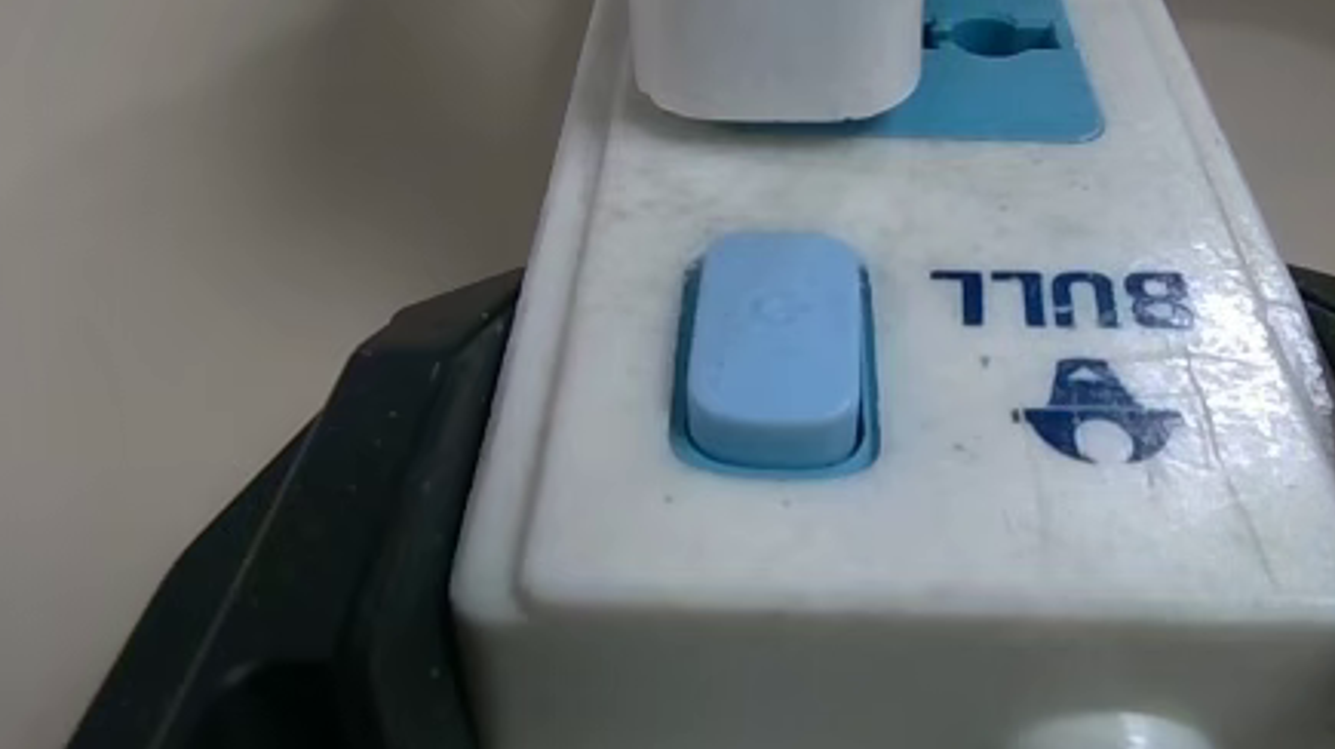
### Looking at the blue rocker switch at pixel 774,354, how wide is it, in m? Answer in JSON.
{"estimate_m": 0.013}

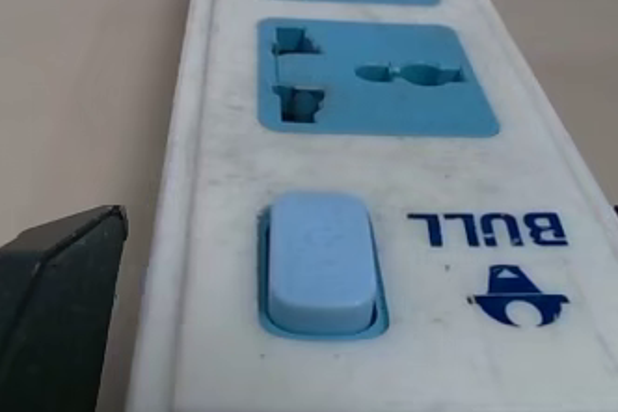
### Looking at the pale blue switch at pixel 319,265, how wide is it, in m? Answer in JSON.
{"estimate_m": 0.011}

